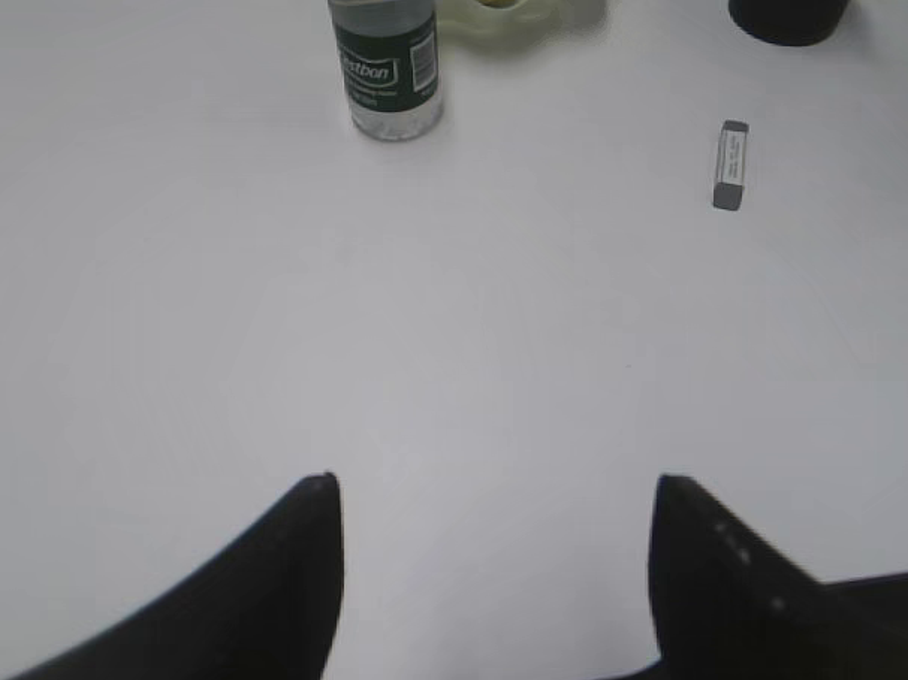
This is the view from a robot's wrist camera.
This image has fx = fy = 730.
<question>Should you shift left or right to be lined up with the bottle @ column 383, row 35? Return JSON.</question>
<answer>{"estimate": "left"}</answer>
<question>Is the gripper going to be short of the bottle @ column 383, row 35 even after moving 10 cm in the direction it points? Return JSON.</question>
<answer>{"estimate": true}</answer>
